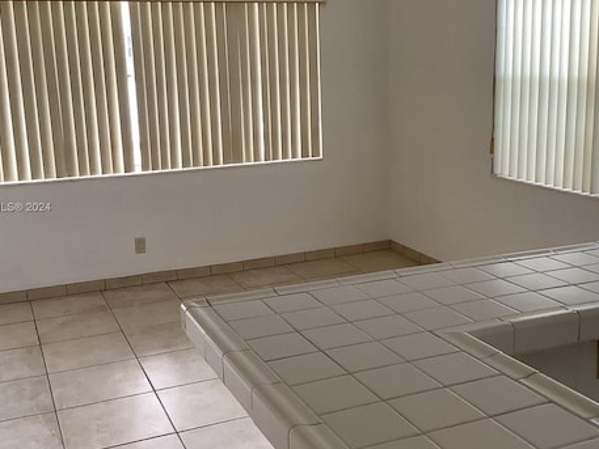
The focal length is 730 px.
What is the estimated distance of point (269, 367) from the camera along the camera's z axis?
1.29 meters

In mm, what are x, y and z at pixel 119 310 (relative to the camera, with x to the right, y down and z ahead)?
(-1137, 547, 4648)

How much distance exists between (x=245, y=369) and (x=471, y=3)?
3.87 m

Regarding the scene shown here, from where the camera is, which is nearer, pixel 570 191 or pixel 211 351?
pixel 211 351

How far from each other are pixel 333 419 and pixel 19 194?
412 centimetres

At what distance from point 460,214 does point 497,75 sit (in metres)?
0.99

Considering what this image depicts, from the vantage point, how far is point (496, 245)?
467 cm

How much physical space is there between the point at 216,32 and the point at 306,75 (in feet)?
2.44

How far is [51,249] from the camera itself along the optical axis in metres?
4.89

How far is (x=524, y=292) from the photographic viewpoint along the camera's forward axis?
5.28 ft

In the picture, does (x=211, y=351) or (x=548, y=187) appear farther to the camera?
(x=548, y=187)

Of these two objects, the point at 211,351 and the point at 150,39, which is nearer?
the point at 211,351

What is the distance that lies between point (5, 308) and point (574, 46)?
3.78 metres

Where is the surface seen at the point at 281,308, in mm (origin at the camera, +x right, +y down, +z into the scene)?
(-40, 183, 1604)

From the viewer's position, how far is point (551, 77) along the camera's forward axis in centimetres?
405

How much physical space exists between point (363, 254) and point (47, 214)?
7.89 feet

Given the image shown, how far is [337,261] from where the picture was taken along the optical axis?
5.66 m

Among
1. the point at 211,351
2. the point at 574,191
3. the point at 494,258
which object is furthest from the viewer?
the point at 574,191

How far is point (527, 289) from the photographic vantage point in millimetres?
1623

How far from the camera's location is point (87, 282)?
5017 mm

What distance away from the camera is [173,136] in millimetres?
5077

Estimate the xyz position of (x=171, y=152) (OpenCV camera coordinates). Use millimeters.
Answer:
(-894, -503, 5084)

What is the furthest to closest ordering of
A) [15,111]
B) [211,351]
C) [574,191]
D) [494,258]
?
[15,111] > [574,191] > [494,258] > [211,351]
